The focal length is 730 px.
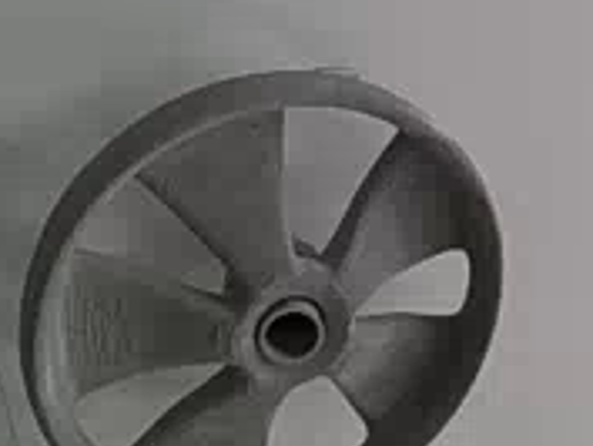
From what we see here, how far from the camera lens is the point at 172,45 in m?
0.45

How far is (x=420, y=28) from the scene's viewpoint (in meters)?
0.47

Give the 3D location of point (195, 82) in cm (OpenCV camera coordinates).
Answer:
(-6.4, -9.1, 46.3)

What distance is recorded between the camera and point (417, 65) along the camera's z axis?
485mm

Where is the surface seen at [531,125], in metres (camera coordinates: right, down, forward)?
(0.172, -0.071, 0.518)

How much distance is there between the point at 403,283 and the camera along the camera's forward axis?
551mm

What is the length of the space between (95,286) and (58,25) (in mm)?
166

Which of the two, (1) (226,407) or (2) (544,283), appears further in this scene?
(2) (544,283)

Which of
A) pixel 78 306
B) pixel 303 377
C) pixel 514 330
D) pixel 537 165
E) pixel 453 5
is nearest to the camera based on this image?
pixel 78 306

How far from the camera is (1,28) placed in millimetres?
431

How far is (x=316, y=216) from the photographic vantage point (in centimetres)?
51.5

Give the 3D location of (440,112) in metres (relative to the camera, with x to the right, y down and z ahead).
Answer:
(0.102, -0.078, 0.502)

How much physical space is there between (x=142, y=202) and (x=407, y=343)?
197 mm

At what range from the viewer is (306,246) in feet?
1.48

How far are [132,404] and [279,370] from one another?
174 mm

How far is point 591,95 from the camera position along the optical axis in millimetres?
517

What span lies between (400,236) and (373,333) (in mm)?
75

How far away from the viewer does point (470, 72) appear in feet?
1.62

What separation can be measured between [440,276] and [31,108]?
314 millimetres

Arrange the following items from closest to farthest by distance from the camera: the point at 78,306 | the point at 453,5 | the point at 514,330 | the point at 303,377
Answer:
1. the point at 78,306
2. the point at 303,377
3. the point at 453,5
4. the point at 514,330

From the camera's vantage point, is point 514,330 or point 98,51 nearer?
point 98,51

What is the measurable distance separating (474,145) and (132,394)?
308mm

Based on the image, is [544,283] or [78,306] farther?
[544,283]
